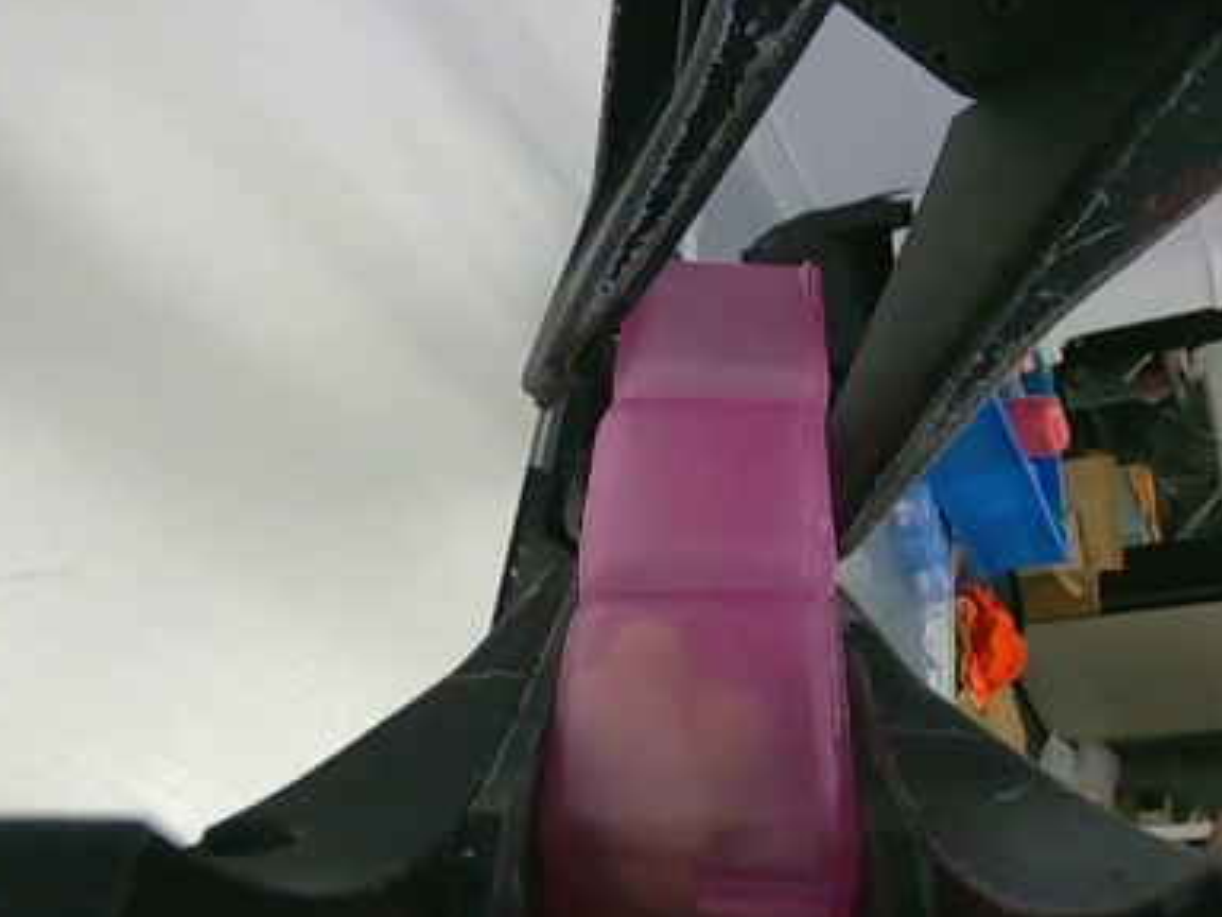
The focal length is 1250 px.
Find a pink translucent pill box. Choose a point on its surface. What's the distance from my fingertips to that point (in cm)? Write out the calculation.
Where the fingertips would meet: pixel (695, 611), depth ≈ 14.9 cm
Pink translucent pill box: pixel (704, 845), depth ≈ 8.8 cm
Forward = object depth - fingertip depth = 8.8 - 14.9 = -6.1 cm
Right of the fingertips ≈ 0.0 cm
Down from the fingertips ≈ 0.9 cm
Distance = √(forward² + right² + down²) = √((-6.1)² + 0.0² + 0.9²) = 6.2 cm
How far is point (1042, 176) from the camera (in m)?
0.140
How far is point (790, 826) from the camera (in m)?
0.089
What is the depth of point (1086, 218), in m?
0.135
